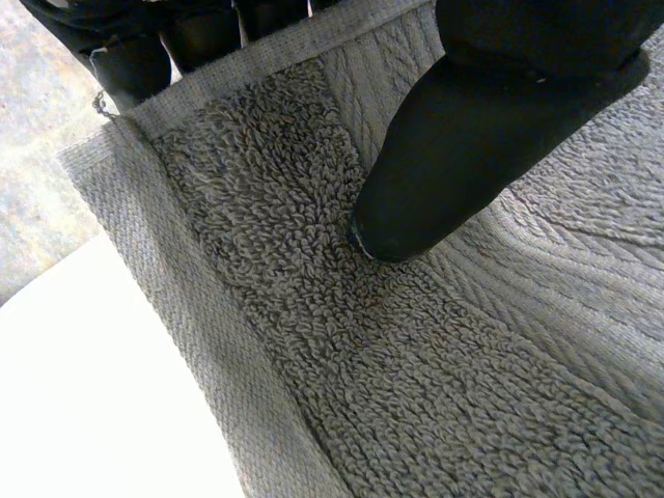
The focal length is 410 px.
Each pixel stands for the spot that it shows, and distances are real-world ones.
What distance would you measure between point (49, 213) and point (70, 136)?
0.331 feet

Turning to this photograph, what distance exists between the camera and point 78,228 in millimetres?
527

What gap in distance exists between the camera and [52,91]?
1.541ft

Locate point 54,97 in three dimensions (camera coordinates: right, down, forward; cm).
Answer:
(-32.6, -18.2, 47.2)

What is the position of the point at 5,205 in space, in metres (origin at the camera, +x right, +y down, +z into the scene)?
(-0.397, -0.056, 0.489)

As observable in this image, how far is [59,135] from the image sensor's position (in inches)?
19.16

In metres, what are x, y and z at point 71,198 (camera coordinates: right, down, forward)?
(-0.333, -0.068, 0.513)

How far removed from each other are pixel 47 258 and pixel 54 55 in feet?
0.813

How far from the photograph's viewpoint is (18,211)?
496mm

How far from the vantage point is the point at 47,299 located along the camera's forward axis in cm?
42.1

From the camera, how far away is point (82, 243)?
53.5 cm

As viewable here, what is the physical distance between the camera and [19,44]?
44.5 cm

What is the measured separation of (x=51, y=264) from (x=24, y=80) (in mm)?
223

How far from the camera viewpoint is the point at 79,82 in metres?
0.477

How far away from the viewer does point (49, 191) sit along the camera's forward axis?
0.502 metres

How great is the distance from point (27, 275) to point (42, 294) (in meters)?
0.107
